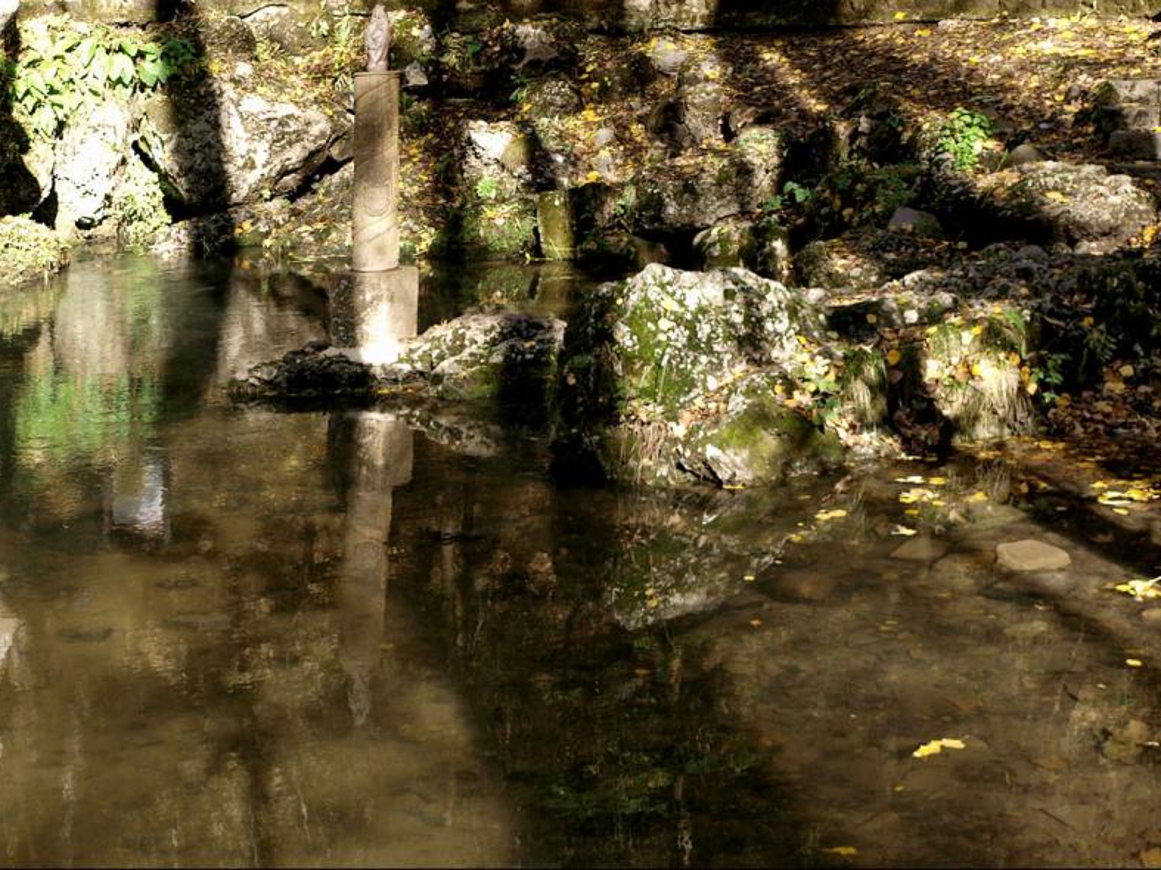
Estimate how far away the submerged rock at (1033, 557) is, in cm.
701.4
